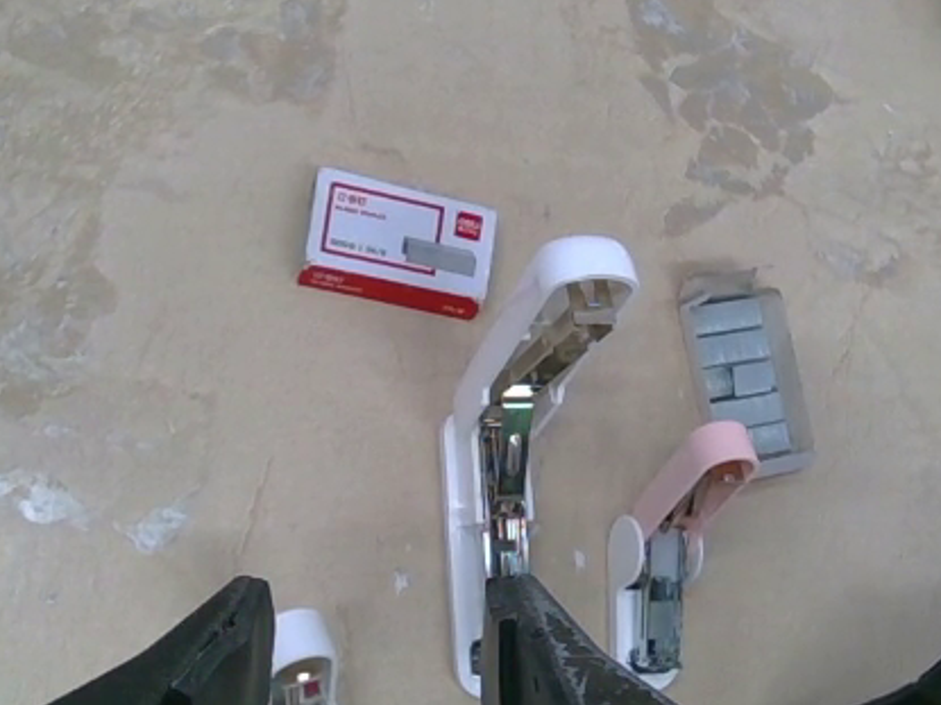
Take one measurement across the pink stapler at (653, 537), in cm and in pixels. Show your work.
Real size ≈ 3.5 cm
Edge pixels: (616, 523), (702, 557)
Apparent size = √((702 - 616)² + (557 - 523)²) = 92 px
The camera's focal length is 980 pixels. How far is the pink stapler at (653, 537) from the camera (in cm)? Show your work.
Distance = focal length · real size / apparent size = 980 · 3.5 / 92 = 37.3 cm
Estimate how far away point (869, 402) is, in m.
0.425
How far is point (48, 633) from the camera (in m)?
0.317
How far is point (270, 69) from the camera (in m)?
0.364
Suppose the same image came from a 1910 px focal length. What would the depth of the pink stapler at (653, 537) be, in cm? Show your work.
Distance = focal length · real size / apparent size = 1910 · 3.5 / 92 = 72.7 cm
